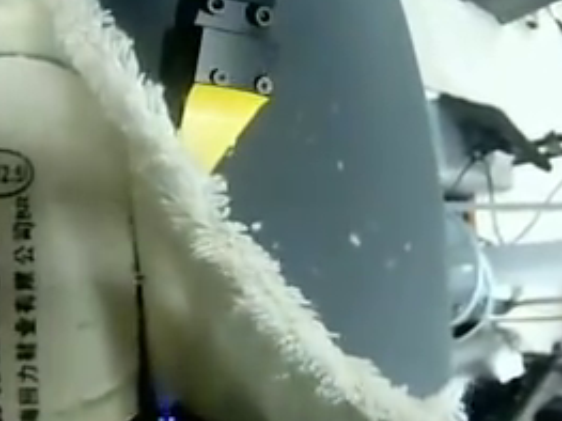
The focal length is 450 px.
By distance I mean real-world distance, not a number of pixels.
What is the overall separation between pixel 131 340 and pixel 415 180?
0.147m

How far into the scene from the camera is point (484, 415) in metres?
0.817

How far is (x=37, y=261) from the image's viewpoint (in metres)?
0.090

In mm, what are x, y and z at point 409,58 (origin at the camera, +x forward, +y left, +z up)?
(218, -69, 78)

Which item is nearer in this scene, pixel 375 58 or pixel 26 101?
pixel 26 101

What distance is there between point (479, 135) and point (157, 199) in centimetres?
97.0

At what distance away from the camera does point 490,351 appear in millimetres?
979

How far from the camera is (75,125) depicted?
0.099 m

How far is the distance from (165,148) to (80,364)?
54 millimetres

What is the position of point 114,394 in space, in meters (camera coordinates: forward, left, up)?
(0.100, 0.040, -0.046)

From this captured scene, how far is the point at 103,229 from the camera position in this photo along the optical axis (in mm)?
100

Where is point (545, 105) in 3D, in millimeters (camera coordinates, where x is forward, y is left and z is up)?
(2293, -1598, 638)

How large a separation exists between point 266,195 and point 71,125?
0.073m

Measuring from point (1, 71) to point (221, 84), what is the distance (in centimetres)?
5.4

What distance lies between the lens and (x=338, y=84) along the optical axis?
0.184 meters

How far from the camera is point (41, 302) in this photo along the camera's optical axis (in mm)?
89

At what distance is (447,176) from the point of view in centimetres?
93.8

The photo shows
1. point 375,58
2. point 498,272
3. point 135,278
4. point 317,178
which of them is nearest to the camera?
point 135,278

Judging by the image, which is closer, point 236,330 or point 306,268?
point 236,330

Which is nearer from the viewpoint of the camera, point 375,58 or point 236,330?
point 236,330

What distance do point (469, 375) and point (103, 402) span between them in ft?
3.265

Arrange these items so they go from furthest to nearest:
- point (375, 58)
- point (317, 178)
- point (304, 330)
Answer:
point (375, 58) → point (317, 178) → point (304, 330)

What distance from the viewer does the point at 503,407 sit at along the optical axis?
0.786 m
